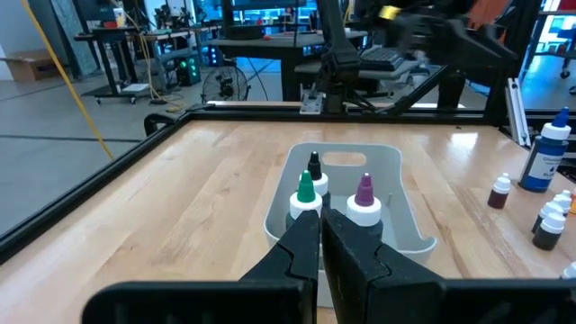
[request] Is the part of the tray located at (382,156) lost if only the right half of the frame is kept?
[reply] no
[request] If a tool sits on the left side of the white cap located at (500,187) in the camera's view and pushes it sideways, will the white cap located at (500,187) move away from the gripper?
[reply] yes
[request] If the gripper and the white cap located at (500,187) were listed in the camera's left-to-right order, would the white cap located at (500,187) come last?
[reply] yes
